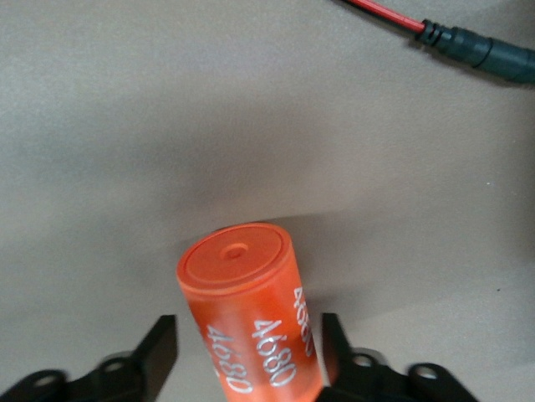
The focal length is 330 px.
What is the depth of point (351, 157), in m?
0.133
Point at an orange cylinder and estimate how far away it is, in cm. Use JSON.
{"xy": [238, 275], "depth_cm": 11.1}
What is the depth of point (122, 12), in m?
0.112
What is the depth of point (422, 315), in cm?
16.8
